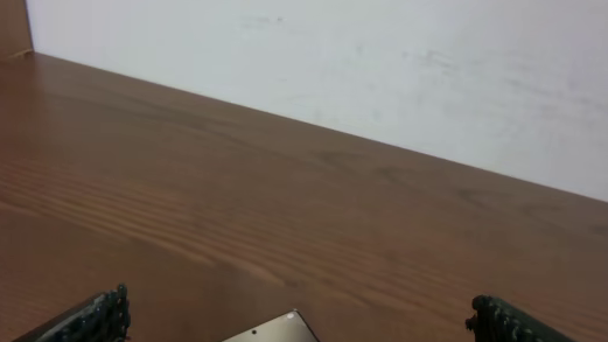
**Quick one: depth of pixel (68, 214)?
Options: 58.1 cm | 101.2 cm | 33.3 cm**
33.3 cm

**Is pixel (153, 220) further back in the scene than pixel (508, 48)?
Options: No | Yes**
No

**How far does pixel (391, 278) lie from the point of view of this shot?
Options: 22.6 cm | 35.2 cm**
35.2 cm

